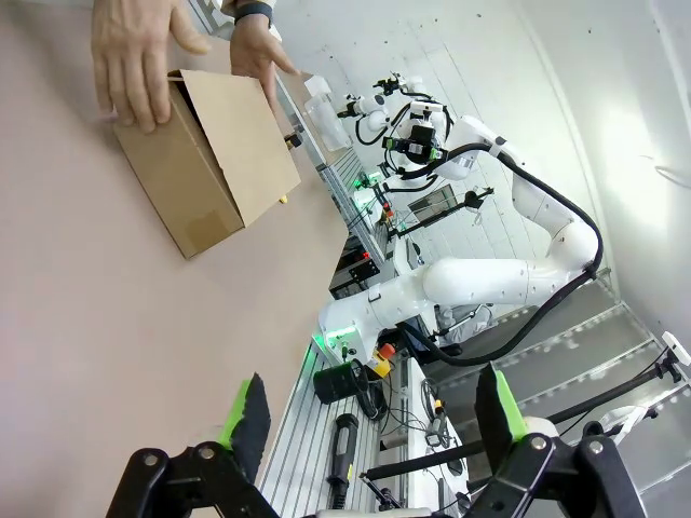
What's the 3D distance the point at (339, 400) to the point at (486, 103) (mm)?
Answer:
about 2912 mm
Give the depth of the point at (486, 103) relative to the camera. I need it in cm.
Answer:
about 295.3 cm
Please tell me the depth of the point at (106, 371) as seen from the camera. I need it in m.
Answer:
about 0.263 m
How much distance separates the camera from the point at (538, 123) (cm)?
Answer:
about 293.2 cm
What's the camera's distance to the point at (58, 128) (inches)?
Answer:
about 11.4 in
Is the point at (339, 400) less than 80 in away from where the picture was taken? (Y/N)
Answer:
Y
